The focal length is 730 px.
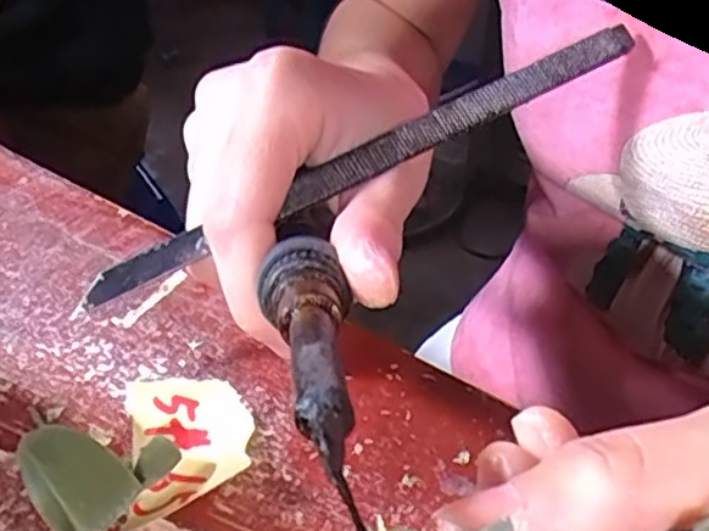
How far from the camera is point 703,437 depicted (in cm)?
11.3

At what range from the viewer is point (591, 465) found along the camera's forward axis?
4.29 inches

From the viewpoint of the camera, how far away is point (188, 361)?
8.08 inches

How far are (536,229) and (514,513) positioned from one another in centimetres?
24.5

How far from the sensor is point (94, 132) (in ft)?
2.085

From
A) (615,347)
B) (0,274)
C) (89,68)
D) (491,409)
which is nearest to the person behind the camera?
(491,409)

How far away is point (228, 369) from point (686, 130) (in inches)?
5.74

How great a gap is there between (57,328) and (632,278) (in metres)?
0.215

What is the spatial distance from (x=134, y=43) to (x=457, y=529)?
24.96 inches

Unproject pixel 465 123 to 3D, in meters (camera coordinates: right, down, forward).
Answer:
(0.030, -0.039, 0.200)

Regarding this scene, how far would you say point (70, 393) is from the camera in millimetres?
196

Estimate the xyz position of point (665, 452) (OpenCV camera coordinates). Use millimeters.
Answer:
(47, 28, 111)

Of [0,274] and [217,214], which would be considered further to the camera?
[0,274]

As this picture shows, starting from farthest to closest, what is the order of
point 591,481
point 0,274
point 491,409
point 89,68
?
point 89,68 → point 0,274 → point 491,409 → point 591,481

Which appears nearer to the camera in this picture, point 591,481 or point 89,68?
point 591,481

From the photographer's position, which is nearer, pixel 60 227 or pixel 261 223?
pixel 261 223

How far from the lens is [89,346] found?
210 mm

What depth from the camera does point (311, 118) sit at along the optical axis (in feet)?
0.606

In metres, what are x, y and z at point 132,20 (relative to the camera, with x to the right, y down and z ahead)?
(-0.195, -0.215, 0.644)

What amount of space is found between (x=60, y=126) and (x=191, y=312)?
0.443 meters

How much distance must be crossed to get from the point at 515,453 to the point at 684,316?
0.185 metres

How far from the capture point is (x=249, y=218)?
0.175 m

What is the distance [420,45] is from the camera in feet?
1.269
